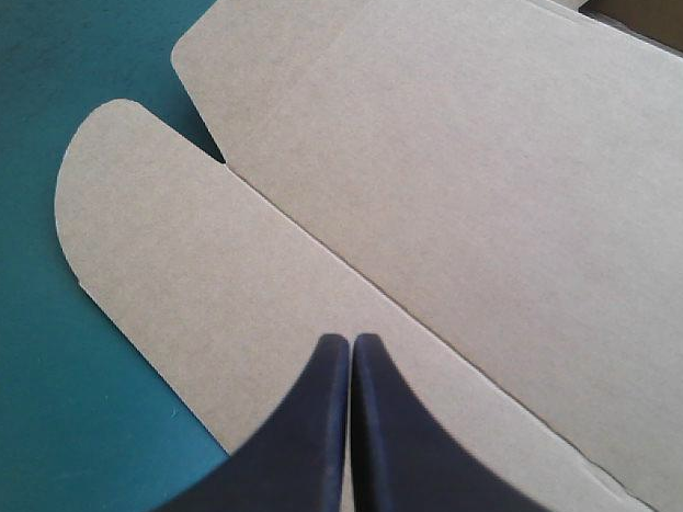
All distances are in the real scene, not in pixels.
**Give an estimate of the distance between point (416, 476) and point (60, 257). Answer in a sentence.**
Between point (416, 476) and point (60, 257), the distance is 0.280 meters.

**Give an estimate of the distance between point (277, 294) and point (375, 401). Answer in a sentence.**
Between point (277, 294) and point (375, 401), the distance is 0.202 meters.

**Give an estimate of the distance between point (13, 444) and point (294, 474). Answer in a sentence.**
Between point (13, 444) and point (294, 474), the distance is 0.226 meters.

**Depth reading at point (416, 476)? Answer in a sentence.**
Point (416, 476) is at a depth of 0.070 meters.

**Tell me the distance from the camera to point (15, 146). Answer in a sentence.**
The picture puts point (15, 146) at a depth of 0.341 meters.

